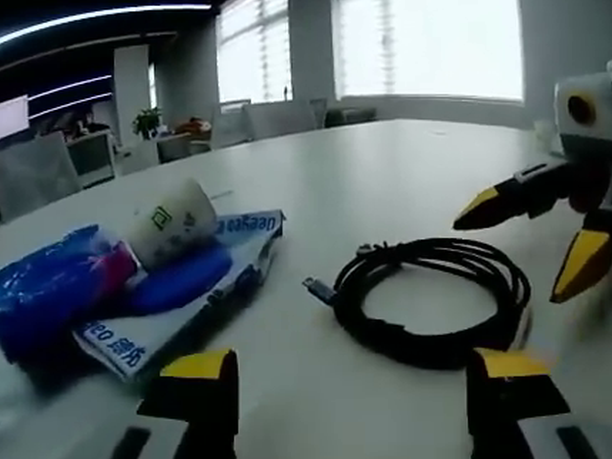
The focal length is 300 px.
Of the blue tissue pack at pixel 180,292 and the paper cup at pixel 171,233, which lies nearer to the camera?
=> the blue tissue pack
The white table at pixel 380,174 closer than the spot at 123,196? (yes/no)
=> yes
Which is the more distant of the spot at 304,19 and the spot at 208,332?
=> the spot at 304,19
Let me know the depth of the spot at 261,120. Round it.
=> around 173 cm
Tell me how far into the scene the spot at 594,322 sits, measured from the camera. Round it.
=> around 12 cm
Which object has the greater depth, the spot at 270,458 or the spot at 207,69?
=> the spot at 207,69
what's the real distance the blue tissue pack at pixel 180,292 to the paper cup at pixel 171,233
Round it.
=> around 7 cm
